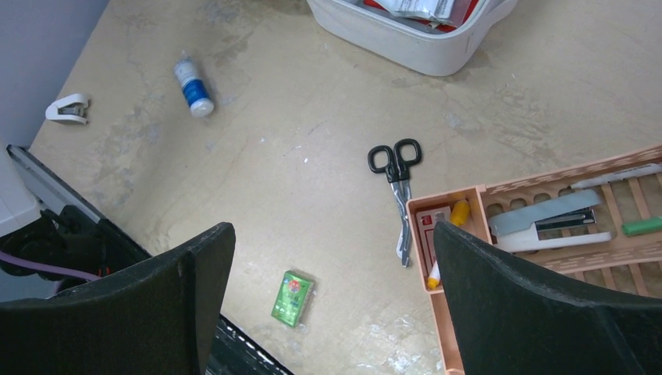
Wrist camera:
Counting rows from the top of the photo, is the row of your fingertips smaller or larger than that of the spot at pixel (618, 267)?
Smaller
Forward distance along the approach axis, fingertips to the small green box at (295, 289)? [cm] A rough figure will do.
Around 8 cm
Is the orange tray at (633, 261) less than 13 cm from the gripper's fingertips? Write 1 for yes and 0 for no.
0
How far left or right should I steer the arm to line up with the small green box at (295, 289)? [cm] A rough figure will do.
Left: 5 cm
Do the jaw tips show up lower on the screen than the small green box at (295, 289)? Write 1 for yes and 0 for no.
0
